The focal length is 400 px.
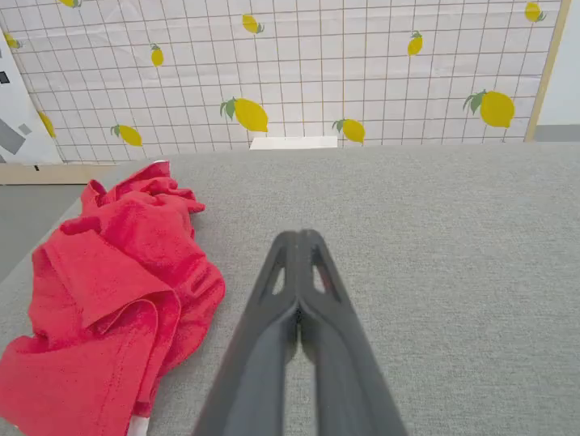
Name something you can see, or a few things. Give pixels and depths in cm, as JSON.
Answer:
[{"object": "red cloth", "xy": [114, 319], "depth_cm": 22.1}]

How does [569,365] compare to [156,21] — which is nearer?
[569,365]

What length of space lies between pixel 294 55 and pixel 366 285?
721 mm

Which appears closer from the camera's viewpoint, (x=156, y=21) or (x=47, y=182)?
(x=156, y=21)

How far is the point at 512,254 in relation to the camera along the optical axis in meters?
0.304

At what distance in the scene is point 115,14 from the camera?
2.808ft

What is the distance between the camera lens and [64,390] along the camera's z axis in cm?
20.6

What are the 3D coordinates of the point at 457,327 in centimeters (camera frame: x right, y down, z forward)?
(10.9, 7.1, 25.9)

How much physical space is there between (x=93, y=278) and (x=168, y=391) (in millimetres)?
83

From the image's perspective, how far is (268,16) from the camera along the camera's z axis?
83.7 centimetres

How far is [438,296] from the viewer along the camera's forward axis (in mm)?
280

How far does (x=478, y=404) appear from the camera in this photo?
0.727ft

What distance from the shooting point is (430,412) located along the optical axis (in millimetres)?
220

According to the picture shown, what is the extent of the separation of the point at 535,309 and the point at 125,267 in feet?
0.868

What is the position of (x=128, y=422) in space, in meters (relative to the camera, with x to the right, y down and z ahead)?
(-0.081, 0.103, 0.195)

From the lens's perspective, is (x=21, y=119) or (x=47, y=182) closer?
(x=21, y=119)

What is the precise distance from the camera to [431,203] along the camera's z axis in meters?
0.365

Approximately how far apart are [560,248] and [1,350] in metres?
0.432
